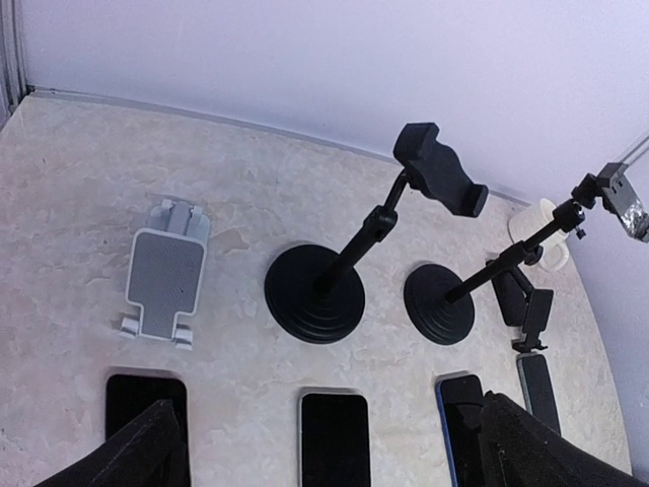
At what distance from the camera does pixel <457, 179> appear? Roughly 0.226 m.
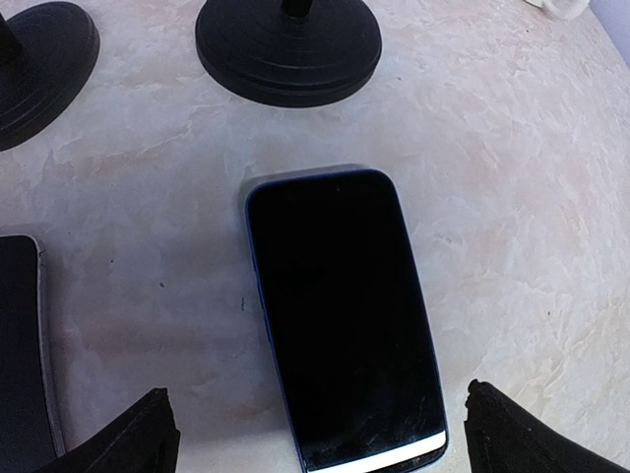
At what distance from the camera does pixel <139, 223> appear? Roughly 0.145 m.
